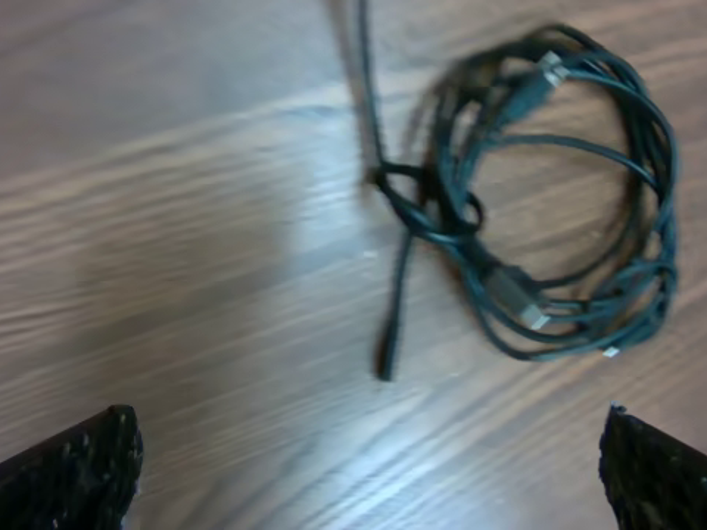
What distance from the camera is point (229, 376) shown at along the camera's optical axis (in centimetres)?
23.6

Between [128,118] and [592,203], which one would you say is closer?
[128,118]

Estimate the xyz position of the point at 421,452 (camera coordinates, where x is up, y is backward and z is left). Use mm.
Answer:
(-102, -259, -38)

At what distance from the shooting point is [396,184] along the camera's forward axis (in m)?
0.239

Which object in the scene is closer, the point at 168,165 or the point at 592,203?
the point at 168,165

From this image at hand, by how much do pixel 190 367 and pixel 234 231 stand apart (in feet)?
0.224

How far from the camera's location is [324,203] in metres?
0.234

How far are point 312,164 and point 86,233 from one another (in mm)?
106

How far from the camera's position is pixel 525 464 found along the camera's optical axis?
0.891 feet

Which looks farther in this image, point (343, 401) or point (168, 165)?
point (343, 401)

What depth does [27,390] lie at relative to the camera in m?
0.221

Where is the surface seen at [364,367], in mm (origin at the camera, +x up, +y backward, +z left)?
(-53, -247, -6)

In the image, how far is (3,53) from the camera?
0.669ft

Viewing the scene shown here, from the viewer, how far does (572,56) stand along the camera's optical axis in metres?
0.234

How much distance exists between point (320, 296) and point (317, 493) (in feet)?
0.345

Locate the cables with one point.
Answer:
[501,287]

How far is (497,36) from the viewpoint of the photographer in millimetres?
239

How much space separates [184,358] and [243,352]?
27 millimetres
